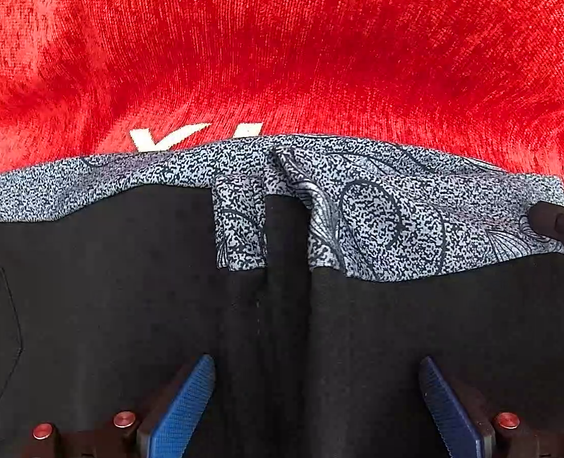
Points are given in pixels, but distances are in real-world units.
How distant is the point at (362,181) from the point at (64,411)?
17.0cm
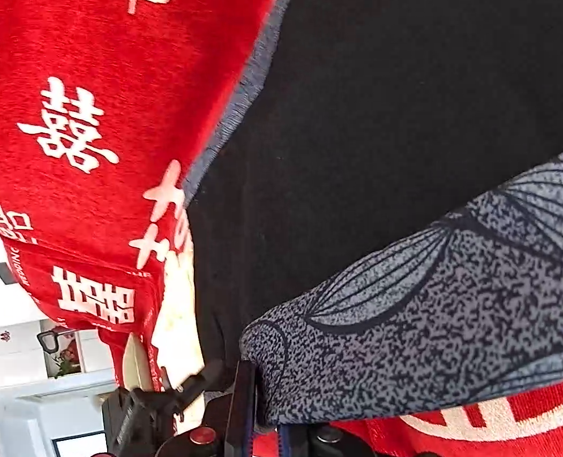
How distant is the point at (64,212) from the point at (533,211)?
82.0cm
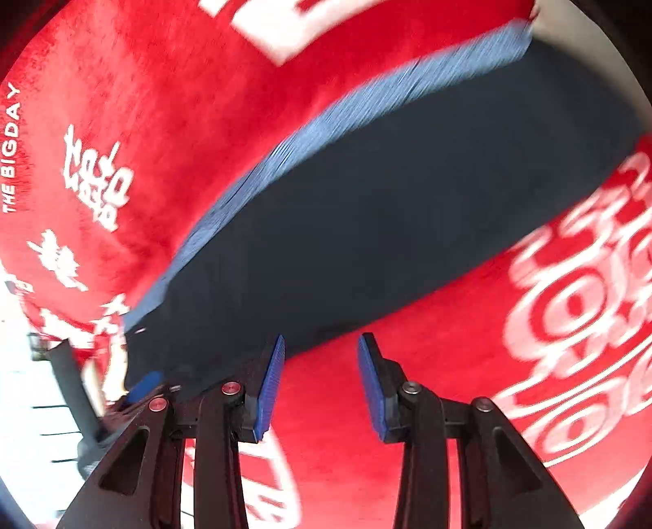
How distant is the point at (442,311) from the point at (234,309)?
17.9cm
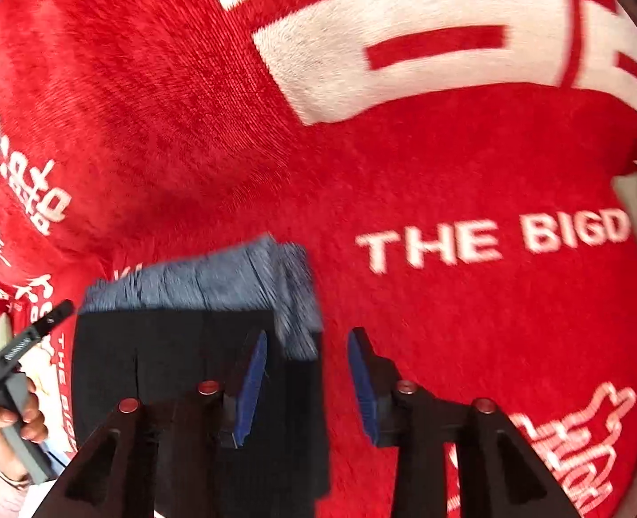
How distant is the point at (498,246) from the point at (308,73)?
14.1cm
